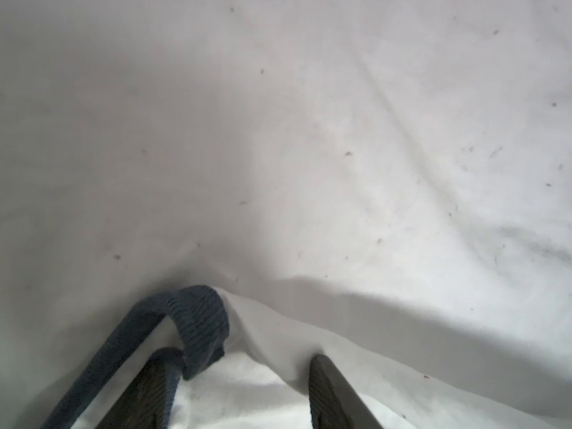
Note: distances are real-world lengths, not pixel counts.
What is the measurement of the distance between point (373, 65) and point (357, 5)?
0.020m

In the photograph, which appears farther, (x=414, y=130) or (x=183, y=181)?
(x=414, y=130)

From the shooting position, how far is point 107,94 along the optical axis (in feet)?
0.270

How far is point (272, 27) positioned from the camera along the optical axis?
10.0 centimetres

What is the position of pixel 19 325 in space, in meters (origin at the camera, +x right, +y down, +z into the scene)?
(-0.089, 0.035, 0.083)

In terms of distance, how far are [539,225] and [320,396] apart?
0.490ft

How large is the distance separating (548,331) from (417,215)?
0.119 meters

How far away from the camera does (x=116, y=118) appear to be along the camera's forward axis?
0.084m

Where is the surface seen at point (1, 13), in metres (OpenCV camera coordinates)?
(-0.080, -0.053, 0.069)

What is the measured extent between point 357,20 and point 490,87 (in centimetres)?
7.1

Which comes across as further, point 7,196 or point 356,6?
point 356,6

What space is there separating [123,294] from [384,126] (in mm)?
116

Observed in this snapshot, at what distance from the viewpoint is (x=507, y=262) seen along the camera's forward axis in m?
0.165

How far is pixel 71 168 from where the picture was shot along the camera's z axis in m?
0.081

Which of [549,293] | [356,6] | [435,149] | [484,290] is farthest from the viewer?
[549,293]

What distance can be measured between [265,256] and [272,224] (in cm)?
1.2

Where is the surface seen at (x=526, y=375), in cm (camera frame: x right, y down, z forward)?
(13.2, 8.5, 18.7)

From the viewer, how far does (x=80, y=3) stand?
76mm

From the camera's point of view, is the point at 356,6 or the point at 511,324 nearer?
the point at 356,6

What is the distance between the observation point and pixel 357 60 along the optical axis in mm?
114

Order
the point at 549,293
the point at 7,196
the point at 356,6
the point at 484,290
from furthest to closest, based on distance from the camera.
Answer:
the point at 549,293 > the point at 484,290 > the point at 356,6 > the point at 7,196

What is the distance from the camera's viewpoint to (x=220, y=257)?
107 mm

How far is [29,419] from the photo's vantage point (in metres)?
0.088
